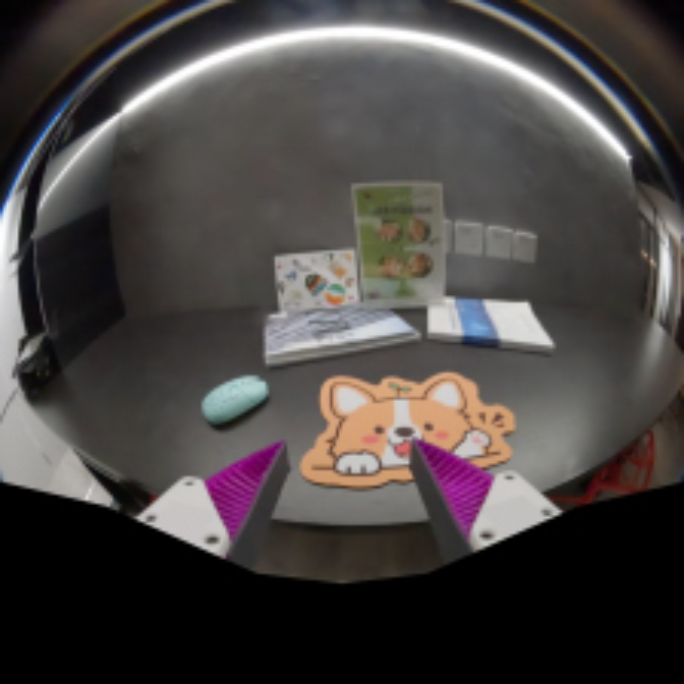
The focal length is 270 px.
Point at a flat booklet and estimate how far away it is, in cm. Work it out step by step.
Position in the image: (337, 331)
Opposite edges: (264, 342), (400, 318)
Apparent span = √((400 − 264)² + (342 − 318)²) = 138 px
Real span ≈ 29.8 cm
Depth = focal length × real span ÷ apparent span = 270 × 29.8 ÷ 138 = 58.3 cm
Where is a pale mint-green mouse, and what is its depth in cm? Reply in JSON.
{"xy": [236, 398], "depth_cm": 33.9}
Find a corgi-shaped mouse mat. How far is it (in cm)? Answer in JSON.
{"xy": [410, 422], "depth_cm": 32.0}
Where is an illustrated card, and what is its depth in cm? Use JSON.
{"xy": [398, 233], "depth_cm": 58.0}
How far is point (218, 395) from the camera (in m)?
0.337
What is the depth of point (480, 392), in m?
0.365
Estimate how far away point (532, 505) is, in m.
0.061
